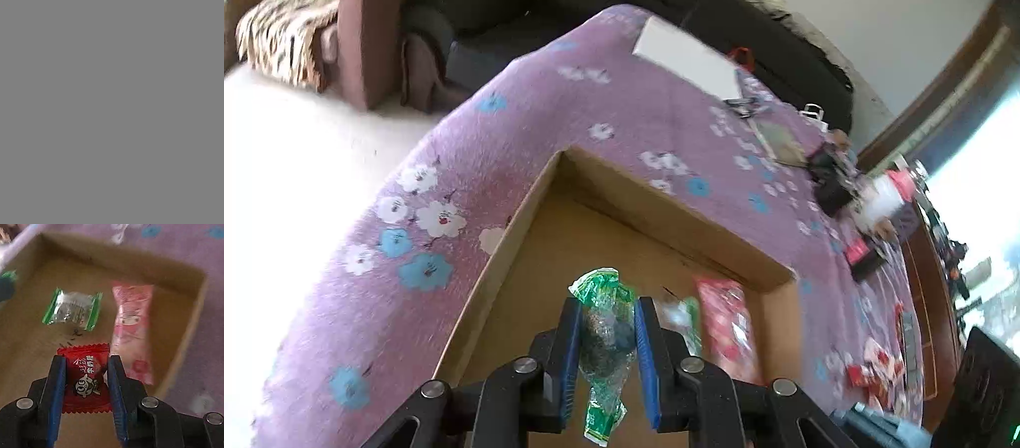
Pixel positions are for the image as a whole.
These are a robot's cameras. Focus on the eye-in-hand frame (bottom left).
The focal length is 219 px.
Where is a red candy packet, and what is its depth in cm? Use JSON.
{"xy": [86, 380], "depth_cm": 11.1}
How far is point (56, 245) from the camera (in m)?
0.261
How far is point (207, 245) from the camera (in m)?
0.219
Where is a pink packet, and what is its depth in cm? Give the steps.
Position in the image: (132, 323)
Edges: (112, 334), (148, 333)
Size in the image = √((148 − 112)² + (334 − 333)²) = 36 px
Physical size ≈ 2.9 cm
Distance from the camera = focal length × physical size / size in the image = 219 × 2.9 / 36 = 17.6 cm
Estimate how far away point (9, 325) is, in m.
0.234
